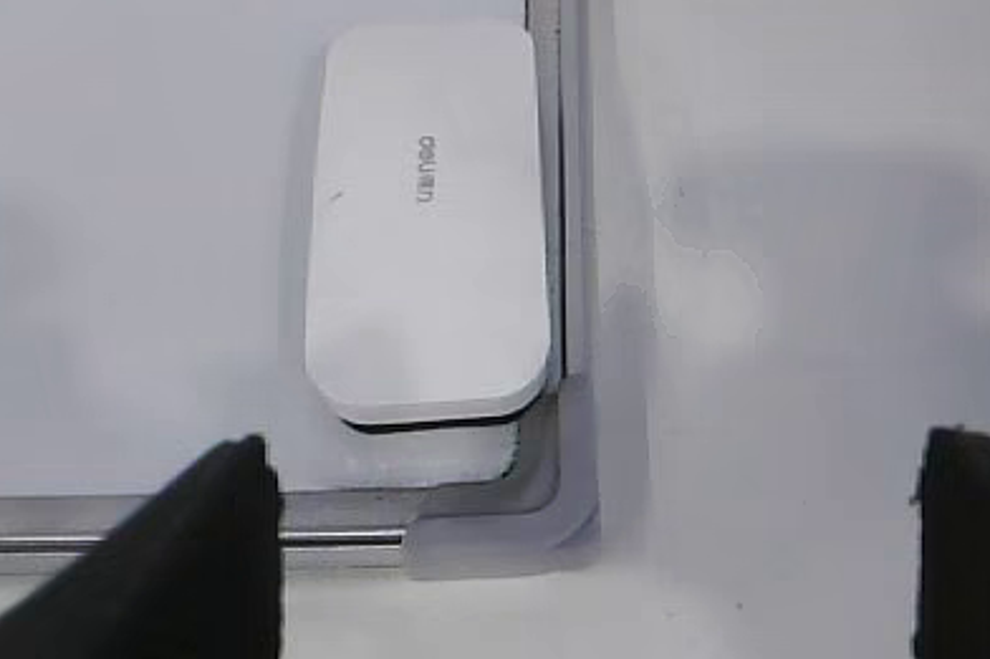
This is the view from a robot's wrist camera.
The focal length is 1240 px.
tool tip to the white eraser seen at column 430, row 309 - 197 millimeters
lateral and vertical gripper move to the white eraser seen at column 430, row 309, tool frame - left by 39 millimeters, down by 70 millimeters
